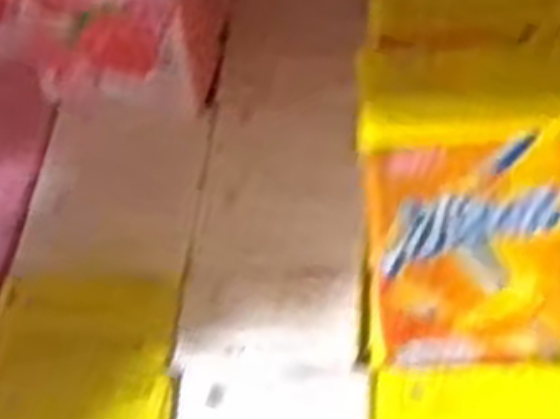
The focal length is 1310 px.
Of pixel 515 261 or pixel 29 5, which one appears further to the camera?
pixel 29 5

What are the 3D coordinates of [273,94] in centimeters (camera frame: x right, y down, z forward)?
(-0.3, -4.6, 52.9)

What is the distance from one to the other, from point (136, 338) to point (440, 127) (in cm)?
14.7

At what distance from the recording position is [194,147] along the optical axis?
516mm

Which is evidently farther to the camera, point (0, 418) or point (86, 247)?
point (86, 247)

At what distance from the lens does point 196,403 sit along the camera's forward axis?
0.43 meters

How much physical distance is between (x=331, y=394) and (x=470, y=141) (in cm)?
11.2

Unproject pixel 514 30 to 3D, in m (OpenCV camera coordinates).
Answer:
(0.070, -0.054, 0.392)

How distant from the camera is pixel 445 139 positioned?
14.39 inches

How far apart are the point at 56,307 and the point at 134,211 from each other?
5.1 centimetres

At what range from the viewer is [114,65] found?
0.52 m

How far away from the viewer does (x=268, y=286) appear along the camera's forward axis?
46.4 cm

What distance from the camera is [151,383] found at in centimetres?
44.3

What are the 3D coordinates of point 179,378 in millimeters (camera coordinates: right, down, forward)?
(-33, 57, 443)

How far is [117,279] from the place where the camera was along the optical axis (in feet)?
1.56

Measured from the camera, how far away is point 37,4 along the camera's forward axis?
503mm

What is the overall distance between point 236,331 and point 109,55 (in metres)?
0.13

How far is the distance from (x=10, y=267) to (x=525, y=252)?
193 millimetres

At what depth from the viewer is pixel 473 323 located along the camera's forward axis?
425mm

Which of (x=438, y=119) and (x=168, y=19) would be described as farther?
(x=168, y=19)

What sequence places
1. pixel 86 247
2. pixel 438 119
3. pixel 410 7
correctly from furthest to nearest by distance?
pixel 86 247
pixel 410 7
pixel 438 119

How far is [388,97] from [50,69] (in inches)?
7.63

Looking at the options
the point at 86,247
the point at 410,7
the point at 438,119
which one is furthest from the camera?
the point at 86,247
